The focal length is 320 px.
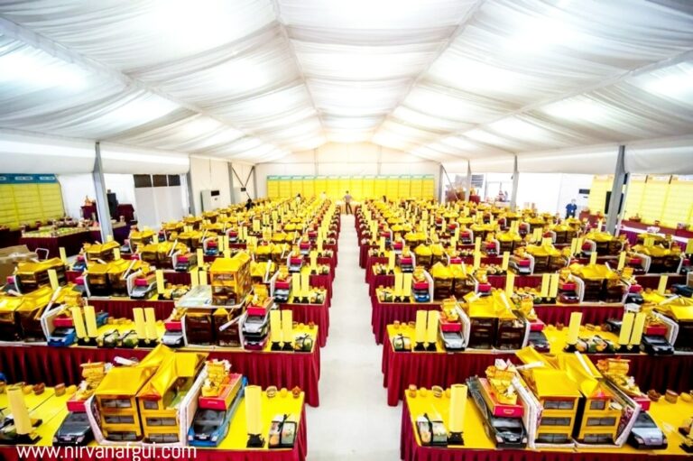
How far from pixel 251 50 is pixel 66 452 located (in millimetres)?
6154

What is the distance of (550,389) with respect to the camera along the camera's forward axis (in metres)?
2.64

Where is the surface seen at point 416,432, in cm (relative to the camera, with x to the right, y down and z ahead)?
(63, 181, 289)

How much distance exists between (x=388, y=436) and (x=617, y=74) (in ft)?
22.3

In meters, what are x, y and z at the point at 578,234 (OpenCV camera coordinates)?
(7.58, 0.12, 10.51)

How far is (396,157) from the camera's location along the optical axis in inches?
1052

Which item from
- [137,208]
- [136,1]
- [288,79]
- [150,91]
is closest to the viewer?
[136,1]

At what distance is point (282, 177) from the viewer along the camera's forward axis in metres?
26.2

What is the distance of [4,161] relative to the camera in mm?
6742

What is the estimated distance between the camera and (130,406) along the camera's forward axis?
260 cm

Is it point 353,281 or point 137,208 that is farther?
point 137,208

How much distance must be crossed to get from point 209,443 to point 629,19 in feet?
20.2

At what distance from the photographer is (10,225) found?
13.5m

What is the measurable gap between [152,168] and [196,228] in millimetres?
3413

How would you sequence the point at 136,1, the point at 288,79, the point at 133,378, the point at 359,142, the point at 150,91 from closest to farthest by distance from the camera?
the point at 133,378, the point at 136,1, the point at 150,91, the point at 288,79, the point at 359,142

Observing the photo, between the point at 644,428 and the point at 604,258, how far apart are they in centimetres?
731

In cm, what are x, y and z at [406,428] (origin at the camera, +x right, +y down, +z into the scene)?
(63, 208, 338)

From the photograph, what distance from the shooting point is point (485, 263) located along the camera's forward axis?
8.96 metres

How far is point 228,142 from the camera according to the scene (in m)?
15.3

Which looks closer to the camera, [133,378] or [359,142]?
[133,378]

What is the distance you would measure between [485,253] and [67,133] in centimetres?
1143

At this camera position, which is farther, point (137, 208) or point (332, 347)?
point (137, 208)

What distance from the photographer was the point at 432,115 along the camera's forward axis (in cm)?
1210
